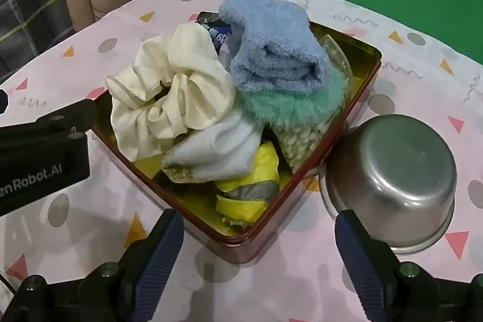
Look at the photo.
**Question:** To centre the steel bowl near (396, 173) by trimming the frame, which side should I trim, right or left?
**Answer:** left

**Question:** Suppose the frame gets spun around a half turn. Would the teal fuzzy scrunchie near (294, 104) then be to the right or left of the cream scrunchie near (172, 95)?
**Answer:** left

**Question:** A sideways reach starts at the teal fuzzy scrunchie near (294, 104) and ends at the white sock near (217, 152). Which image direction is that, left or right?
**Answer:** left

